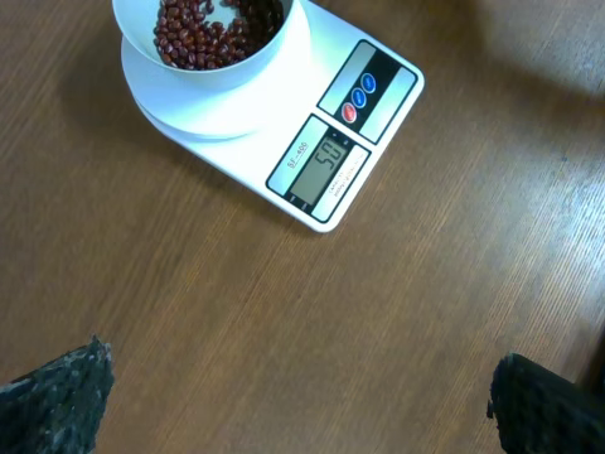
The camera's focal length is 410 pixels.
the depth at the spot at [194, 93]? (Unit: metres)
It's about 0.298 m away.

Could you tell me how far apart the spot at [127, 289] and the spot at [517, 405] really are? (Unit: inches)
11.8 in

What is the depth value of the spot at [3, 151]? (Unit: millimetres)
Maybe 344 mm.

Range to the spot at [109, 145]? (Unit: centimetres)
34.1 cm from the camera.

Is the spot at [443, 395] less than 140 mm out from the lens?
Nope

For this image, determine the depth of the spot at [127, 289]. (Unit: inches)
Around 12.7 in.

